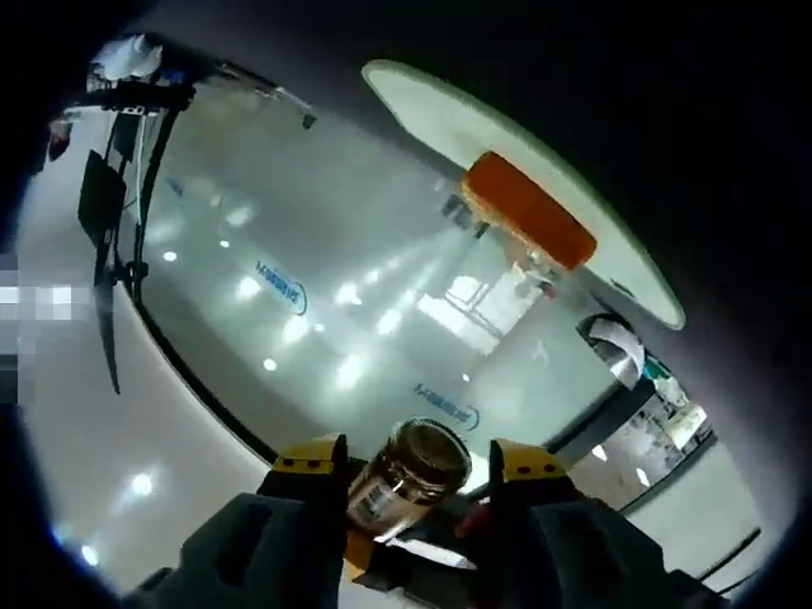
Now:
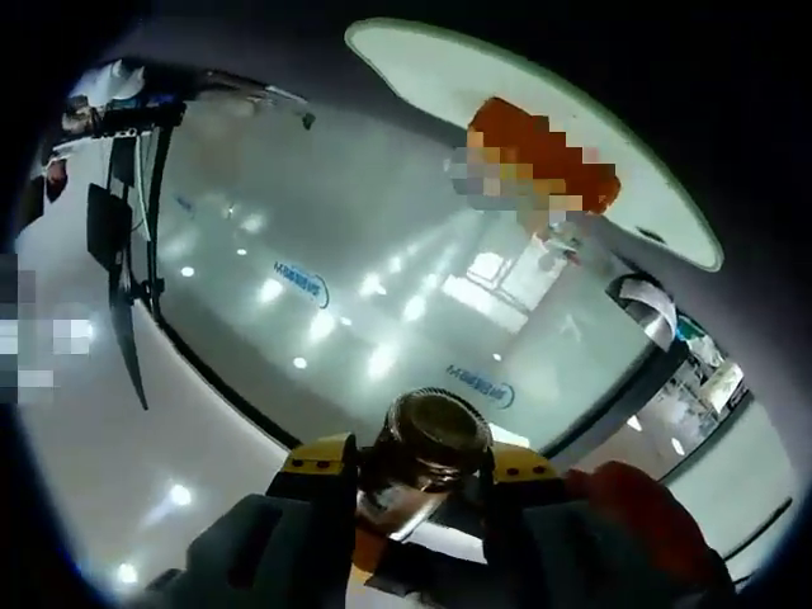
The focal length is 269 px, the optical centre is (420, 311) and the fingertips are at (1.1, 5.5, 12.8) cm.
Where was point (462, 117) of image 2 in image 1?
[460, 158]
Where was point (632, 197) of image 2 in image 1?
[607, 257]
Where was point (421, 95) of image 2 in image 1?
[425, 133]
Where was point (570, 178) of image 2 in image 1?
[553, 235]
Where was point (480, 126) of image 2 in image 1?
[476, 175]
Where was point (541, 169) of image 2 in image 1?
[529, 224]
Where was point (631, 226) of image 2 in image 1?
[605, 276]
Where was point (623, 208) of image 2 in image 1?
[598, 263]
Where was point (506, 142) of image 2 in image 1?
[499, 195]
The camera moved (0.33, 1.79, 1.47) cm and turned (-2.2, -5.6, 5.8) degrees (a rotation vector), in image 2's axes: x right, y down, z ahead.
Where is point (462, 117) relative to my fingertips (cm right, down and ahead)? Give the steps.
Match in image 1: (460, 158)
Lens distortion: too large to triangulate
Estimated depth: about 20.7 cm
Right of the camera: about 4.0 cm
Down from the camera: about -18.7 cm
Offset = (right, down, depth) - fingertips = (4.0, -18.7, 20.7) - (1.1, 5.5, 12.8) = (2.9, -24.2, 7.9) cm
Between the fingers? no
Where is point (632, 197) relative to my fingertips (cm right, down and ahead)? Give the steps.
Match in image 1: (607, 257)
Lens distortion: too large to triangulate
Estimated depth: about 13.4 cm
Right of the camera: about 15.1 cm
Down from the camera: about -8.2 cm
Offset = (right, down, depth) - fingertips = (15.1, -8.2, 13.4) - (1.1, 5.5, 12.8) = (14.0, -13.7, 0.6) cm
Between the fingers? no
